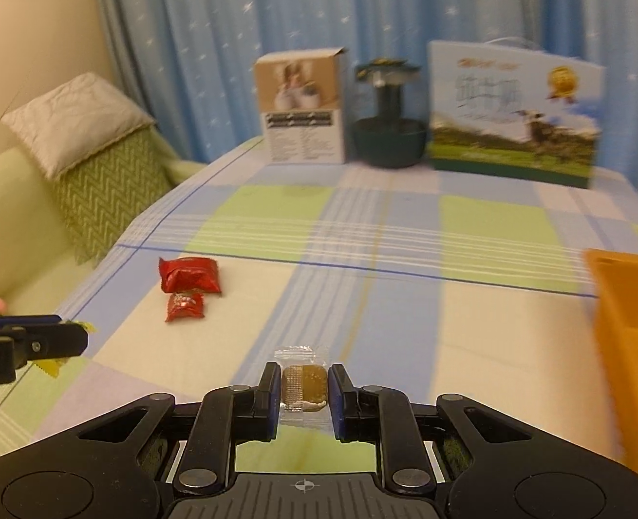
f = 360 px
| point-to-point distance the surface at 103,181–the surface at 382,19 | 941 millimetres |
| z offset the surface at 103,181 from the surface at 464,297 | 706 millimetres |
| depth reading for the surface at 15,186 | 879 millimetres |
| viewer distance to the surface at 203,90 | 1136 millimetres |
| distance camera to the surface at 257,48 | 911 millimetres |
